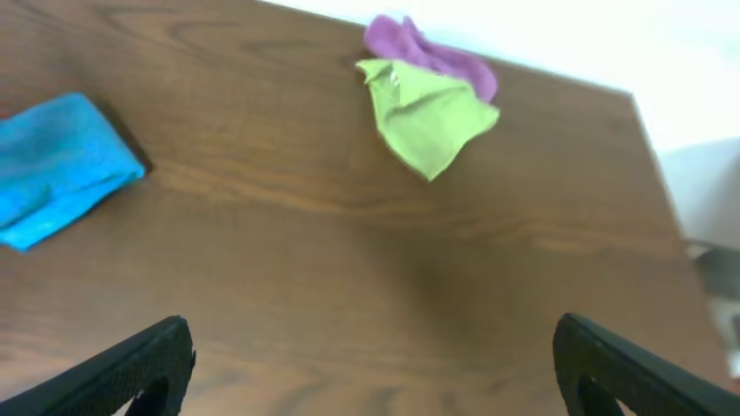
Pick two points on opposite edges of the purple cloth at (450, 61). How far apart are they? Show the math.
Actual span ≈ 20.5 cm
Edge pixels: (368, 26), (496, 81)
Span in the image = √((496 − 368)² + (81 − 26)²) = 139 px
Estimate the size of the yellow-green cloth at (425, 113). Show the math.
Actual span ≈ 18.6 cm
Edge pixels: (365, 60), (462, 145)
Span in the image = √((462 − 365)² + (145 − 60)²) = 129 px
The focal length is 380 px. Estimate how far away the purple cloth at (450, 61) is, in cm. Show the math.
Depth = focal length × actual span ÷ span in the image = 380 × 20.5 ÷ 139 = 56.0 cm
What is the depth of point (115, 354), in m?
0.071
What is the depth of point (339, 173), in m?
0.474
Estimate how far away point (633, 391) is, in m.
0.068
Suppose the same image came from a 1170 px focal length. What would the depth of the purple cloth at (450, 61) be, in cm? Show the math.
Depth = focal length × actual span ÷ span in the image = 1170 × 20.5 ÷ 139 = 172.6 cm
